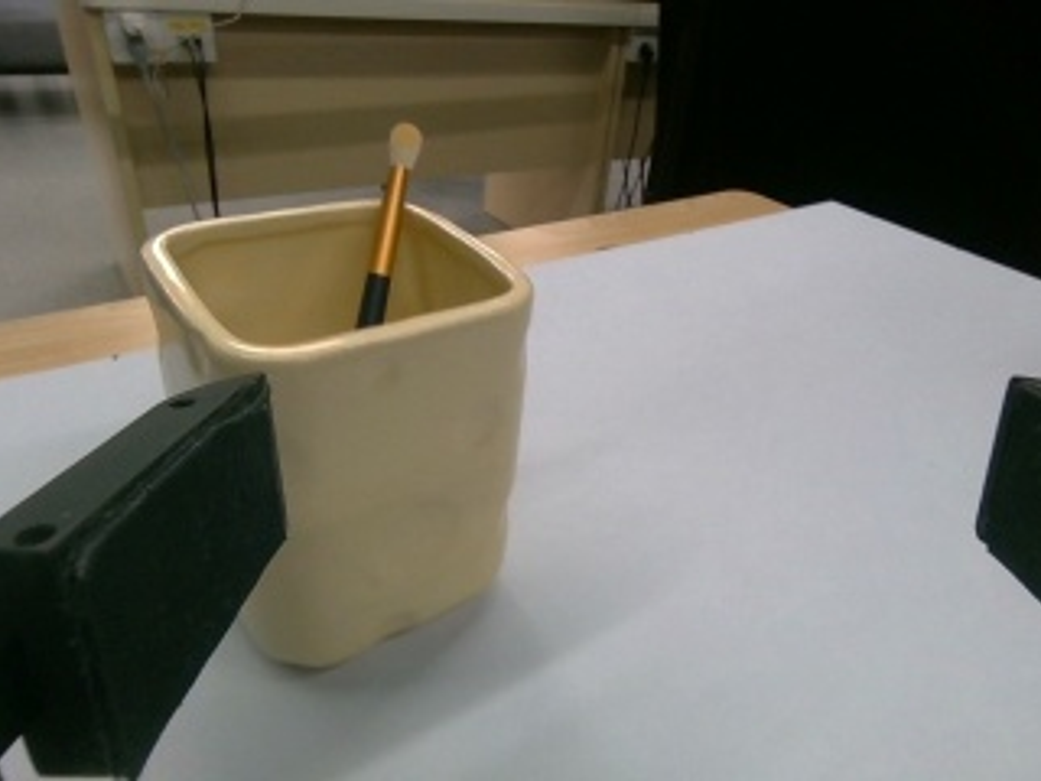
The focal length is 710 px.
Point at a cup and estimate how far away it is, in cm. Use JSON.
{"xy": [395, 392], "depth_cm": 16.2}
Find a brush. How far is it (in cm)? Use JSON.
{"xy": [405, 141], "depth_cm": 22.4}
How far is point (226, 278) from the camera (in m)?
0.203
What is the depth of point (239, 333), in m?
0.213
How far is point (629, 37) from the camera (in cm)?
175.1
